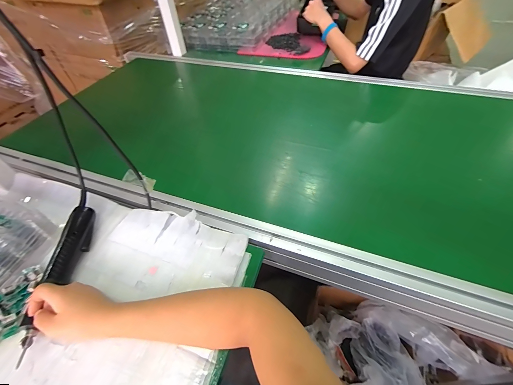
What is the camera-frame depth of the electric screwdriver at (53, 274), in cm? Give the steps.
Edges: (91, 208), (16, 368)
Real size across the line of sight ≈ 27.5 cm
Size in pixels = √((91 - 16)² + (368 - 208)²) = 177 px
Focal length ≈ 250 px
Depth = focal length · real size / size in pixels = 250 · 27.5 / 177 = 38.8 cm
